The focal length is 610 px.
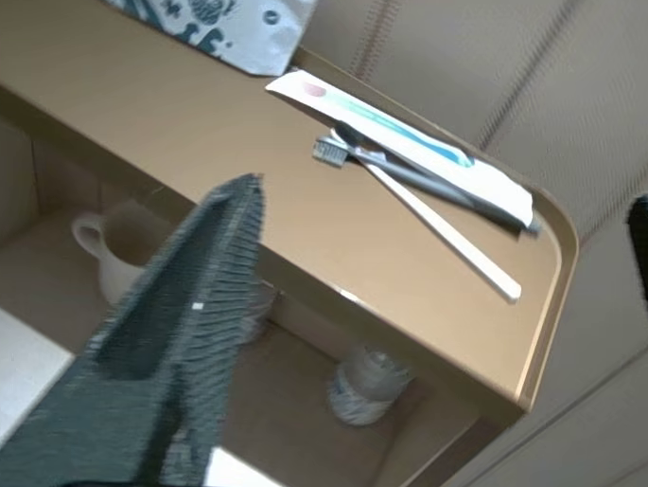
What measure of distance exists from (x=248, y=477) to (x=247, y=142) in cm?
36.7

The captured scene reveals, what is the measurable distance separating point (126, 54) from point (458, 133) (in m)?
0.252

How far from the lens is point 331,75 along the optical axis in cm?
47.4

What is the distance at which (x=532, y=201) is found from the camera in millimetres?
455

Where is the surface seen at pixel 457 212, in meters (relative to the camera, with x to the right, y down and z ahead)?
(0.094, -0.022, 0.423)

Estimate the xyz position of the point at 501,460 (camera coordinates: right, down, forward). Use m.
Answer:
(0.216, 0.265, 0.729)

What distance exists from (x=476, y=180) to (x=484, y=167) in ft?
0.079

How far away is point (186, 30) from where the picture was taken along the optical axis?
440mm

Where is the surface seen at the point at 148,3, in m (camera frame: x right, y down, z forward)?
(-0.121, -0.167, 0.434)

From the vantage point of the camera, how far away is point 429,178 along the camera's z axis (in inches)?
16.66

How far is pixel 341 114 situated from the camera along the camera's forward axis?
1.435 feet

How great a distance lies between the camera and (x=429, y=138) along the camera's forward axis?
1.472 ft

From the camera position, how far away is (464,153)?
45.4 cm

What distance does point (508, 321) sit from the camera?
1.211ft

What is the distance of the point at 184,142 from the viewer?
382 millimetres
